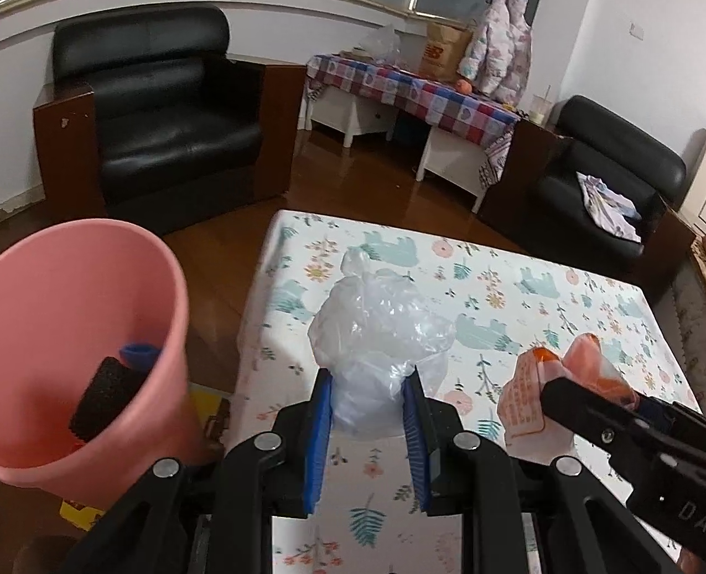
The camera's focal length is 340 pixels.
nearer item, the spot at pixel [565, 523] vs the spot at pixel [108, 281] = The spot at pixel [565, 523]
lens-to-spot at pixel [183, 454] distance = 9 inches
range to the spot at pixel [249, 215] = 47 inches
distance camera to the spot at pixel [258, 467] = 3 inches
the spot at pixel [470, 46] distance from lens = 54 inches
